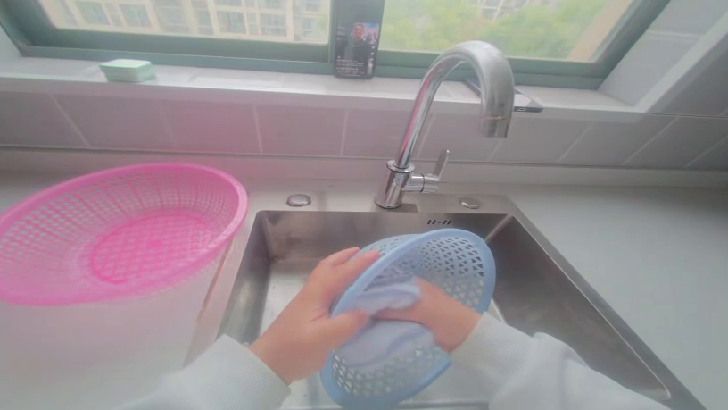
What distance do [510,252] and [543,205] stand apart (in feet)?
0.631

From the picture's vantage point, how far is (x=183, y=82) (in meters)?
0.405

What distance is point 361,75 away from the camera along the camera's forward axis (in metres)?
0.482

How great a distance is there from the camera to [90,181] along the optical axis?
36.8cm

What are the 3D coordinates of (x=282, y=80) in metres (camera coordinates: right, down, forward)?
(-0.143, -0.288, 0.452)

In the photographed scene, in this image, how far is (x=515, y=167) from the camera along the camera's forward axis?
2.021 ft

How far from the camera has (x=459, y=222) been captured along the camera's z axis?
99.8 cm

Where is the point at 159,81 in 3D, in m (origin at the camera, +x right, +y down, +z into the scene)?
(-0.333, -0.266, 0.404)

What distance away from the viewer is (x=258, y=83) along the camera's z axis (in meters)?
0.430

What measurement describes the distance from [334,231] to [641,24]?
0.851 metres

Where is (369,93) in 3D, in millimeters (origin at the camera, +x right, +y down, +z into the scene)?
(8, -254, 456)

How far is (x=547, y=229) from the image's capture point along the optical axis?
644mm

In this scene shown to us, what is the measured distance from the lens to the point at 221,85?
0.408 m

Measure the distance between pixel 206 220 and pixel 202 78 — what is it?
1.043ft

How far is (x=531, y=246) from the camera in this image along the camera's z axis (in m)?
0.501

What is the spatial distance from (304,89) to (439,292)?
16.70 inches
